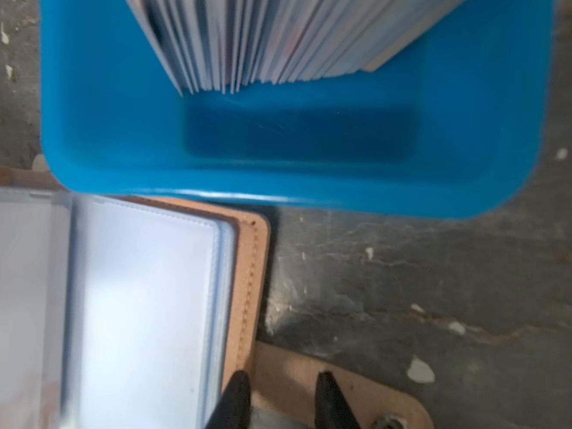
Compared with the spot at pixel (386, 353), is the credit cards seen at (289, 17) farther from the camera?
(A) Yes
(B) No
(B) No

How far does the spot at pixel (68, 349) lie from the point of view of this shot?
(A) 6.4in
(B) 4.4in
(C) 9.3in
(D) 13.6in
(B) 4.4in

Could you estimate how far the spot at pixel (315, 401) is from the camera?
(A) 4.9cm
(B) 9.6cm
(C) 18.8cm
(B) 9.6cm

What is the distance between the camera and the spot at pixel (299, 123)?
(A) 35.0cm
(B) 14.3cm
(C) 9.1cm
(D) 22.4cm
(C) 9.1cm

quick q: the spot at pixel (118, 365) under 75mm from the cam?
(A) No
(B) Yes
(A) No

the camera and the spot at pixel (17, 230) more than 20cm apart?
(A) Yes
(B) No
(B) No

